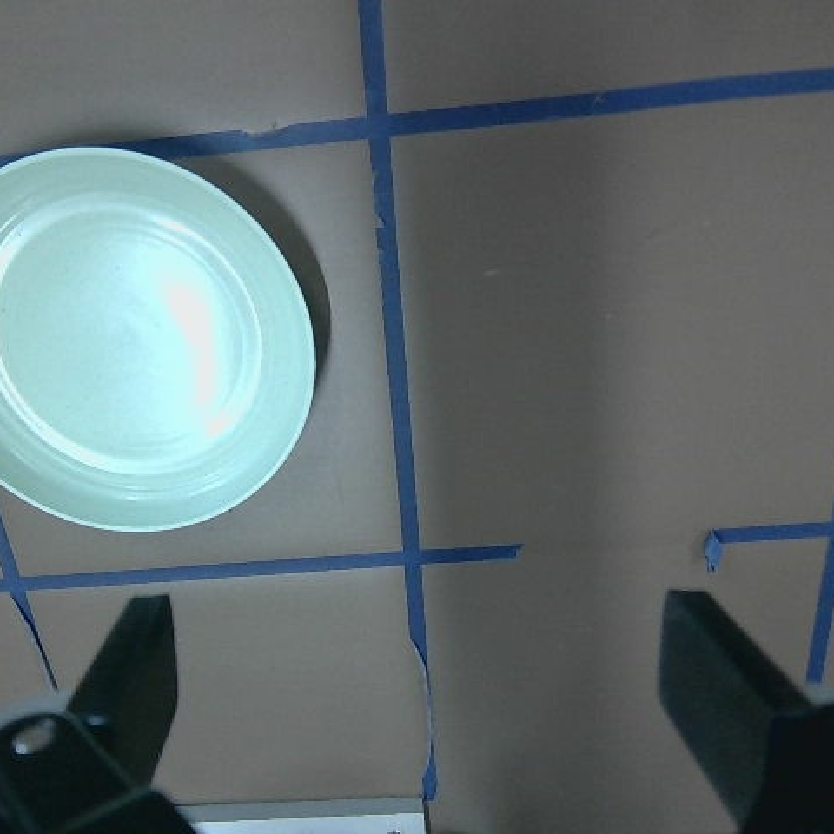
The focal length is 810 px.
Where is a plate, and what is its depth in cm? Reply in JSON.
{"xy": [113, 337], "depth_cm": 41.1}
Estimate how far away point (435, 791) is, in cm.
53.8
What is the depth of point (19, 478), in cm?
42.8
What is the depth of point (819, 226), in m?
0.384
